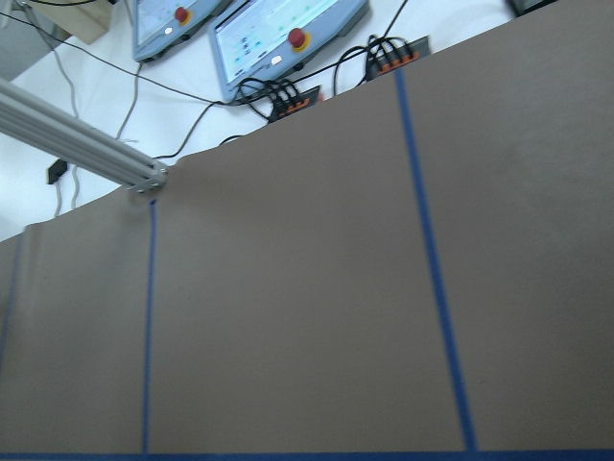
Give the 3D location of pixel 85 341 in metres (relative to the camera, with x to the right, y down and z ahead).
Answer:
(-0.332, 0.169, 0.663)

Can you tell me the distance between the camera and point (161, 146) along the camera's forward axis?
0.891 m

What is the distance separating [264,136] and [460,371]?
372 mm

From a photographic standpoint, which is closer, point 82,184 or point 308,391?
point 308,391

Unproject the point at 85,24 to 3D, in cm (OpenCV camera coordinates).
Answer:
(-57.5, -53.1, 114.5)

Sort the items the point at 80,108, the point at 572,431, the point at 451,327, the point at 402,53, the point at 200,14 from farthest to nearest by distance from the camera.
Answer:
1. the point at 80,108
2. the point at 200,14
3. the point at 402,53
4. the point at 451,327
5. the point at 572,431

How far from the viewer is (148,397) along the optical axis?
0.561 meters

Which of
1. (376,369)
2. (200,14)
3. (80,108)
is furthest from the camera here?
(80,108)

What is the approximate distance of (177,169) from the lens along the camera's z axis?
0.659 metres

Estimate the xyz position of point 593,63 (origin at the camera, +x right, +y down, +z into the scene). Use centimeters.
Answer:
(25.5, -14.7, 39.3)

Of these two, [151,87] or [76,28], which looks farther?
[76,28]

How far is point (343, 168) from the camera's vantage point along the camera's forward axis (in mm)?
503

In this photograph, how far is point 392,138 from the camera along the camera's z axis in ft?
1.577

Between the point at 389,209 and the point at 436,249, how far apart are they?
0.066 m

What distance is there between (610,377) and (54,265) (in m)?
0.803

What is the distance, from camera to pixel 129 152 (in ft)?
2.007

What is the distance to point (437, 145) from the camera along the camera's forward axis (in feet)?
1.476

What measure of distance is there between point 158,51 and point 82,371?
67.1 cm

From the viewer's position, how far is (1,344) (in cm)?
79.3

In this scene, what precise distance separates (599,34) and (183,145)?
0.678 metres

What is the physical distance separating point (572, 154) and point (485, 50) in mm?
146

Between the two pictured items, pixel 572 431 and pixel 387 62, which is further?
pixel 387 62

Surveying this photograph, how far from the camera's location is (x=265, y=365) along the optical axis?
0.482m
